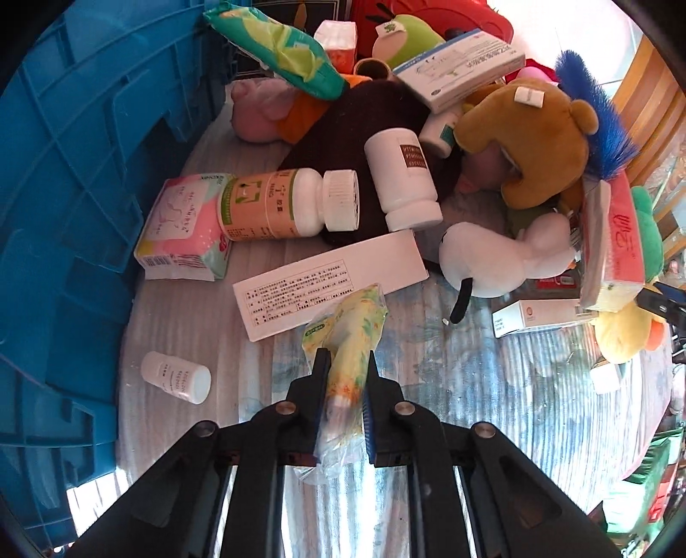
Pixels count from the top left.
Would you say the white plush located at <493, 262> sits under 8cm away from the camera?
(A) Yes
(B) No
B
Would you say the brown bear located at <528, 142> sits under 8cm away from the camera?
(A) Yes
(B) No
B
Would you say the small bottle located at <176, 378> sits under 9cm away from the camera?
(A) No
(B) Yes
A
